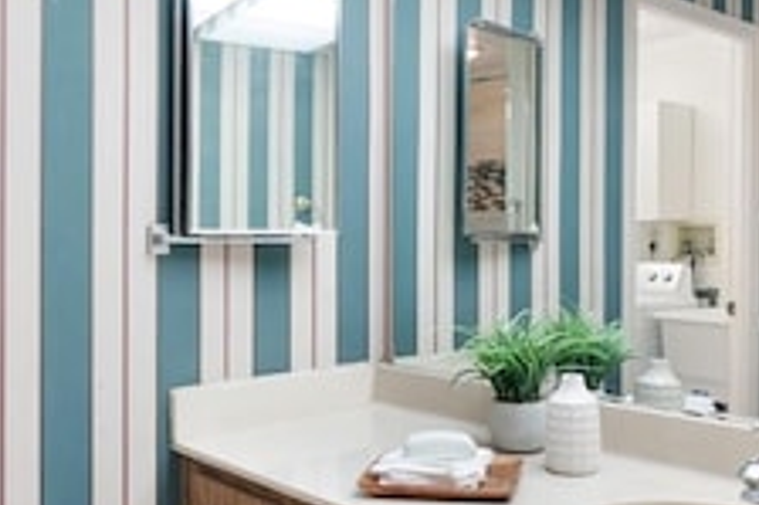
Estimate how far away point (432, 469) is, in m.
1.56
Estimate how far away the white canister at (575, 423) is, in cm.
166.9
